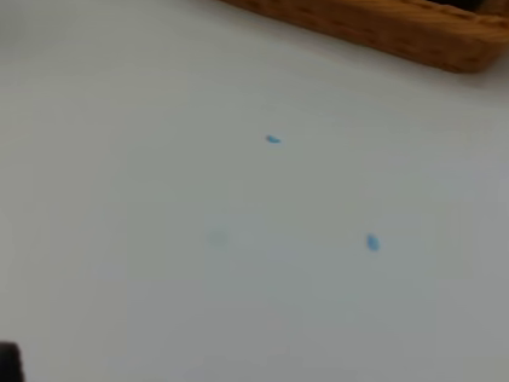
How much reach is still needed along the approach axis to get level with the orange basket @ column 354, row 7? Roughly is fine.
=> Roughly 41 cm.
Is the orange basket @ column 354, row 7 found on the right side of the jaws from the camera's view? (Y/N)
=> Y
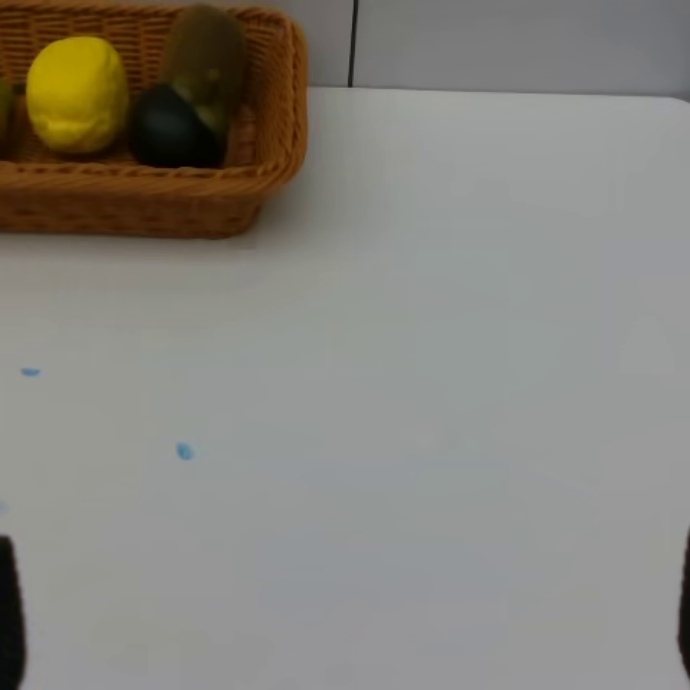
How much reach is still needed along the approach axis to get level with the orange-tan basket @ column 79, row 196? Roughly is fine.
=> Roughly 40 cm.
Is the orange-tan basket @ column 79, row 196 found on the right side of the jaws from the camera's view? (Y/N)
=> N
